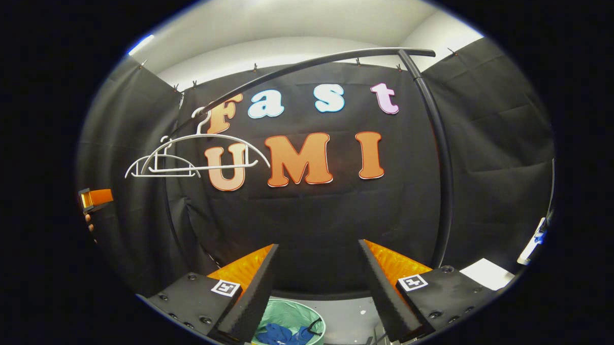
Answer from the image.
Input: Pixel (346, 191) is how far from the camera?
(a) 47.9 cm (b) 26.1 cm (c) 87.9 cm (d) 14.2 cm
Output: c
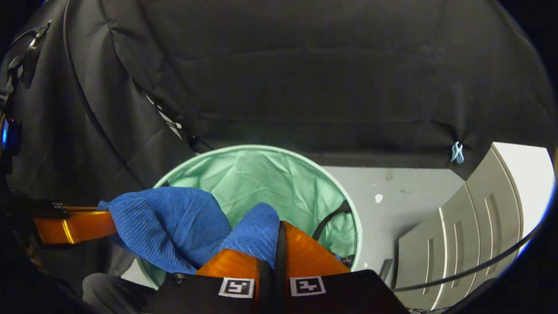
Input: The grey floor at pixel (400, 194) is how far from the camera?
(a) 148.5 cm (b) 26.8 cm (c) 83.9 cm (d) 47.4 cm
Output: c
